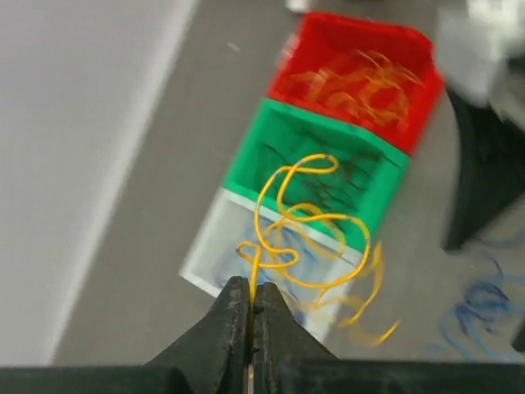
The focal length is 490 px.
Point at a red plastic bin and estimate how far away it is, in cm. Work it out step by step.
Location: (357, 74)
Edges: (294, 44), (435, 101)
Size in the image = sqrt((435 - 294)^2 + (101 - 44)^2) = 152 px
Real size ≈ 18.3 cm
Depth = focal length * real size / size in the image = 490 * 18.3 / 152 = 59.0 cm
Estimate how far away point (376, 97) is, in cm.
59.8
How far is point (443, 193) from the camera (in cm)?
55.3
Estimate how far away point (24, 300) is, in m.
0.718
